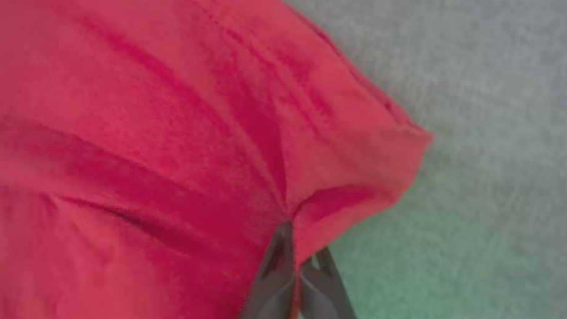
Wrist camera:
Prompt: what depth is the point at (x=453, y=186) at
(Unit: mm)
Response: Approx. 108 mm

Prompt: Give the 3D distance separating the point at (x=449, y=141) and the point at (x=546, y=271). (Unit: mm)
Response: Approx. 57 mm

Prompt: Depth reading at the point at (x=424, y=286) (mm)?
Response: Approx. 108 mm

